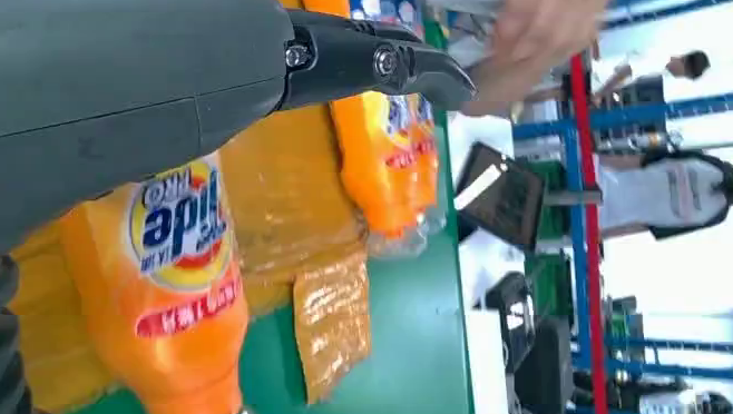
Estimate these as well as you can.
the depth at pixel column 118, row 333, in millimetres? The camera is 207 millimetres from pixel column 118, row 333.
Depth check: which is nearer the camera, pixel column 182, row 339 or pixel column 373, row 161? Pixel column 182, row 339 is closer to the camera.
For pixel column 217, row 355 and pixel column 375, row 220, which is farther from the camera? Pixel column 375, row 220, by depth.
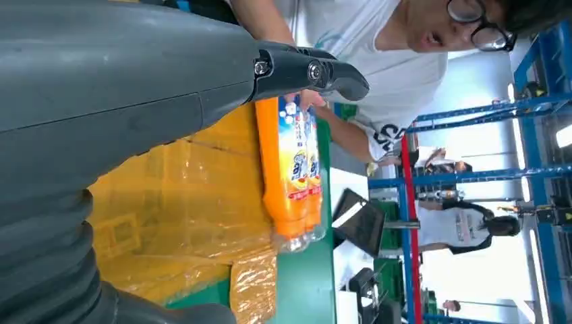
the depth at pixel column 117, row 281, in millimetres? The camera is 258 millimetres from pixel column 117, row 281.
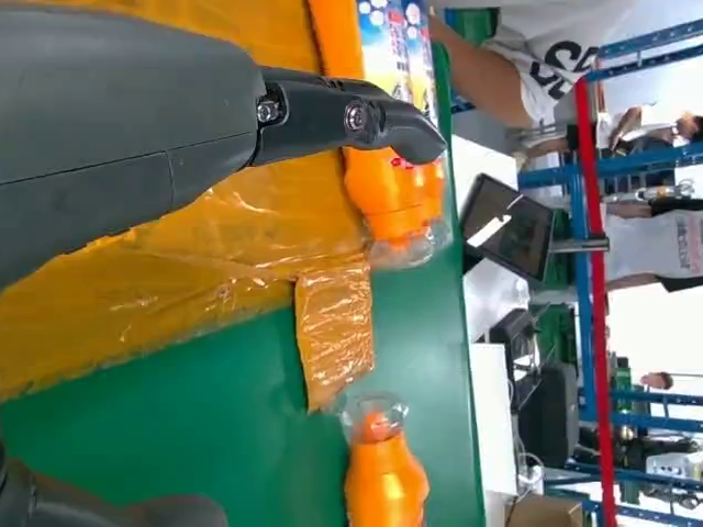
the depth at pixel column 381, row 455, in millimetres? The camera is 390 millimetres from pixel column 381, row 455.
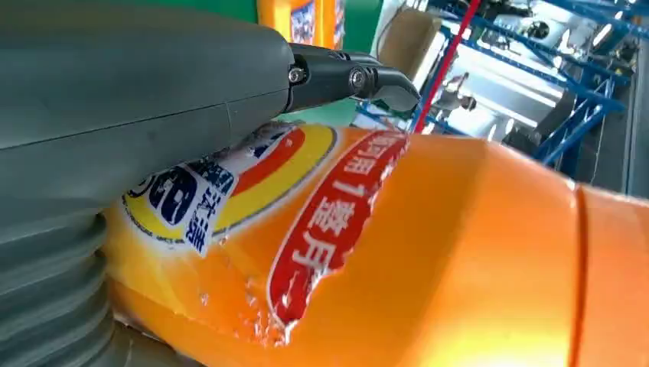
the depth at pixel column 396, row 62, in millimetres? The camera is 988 millimetres from pixel column 396, row 62.
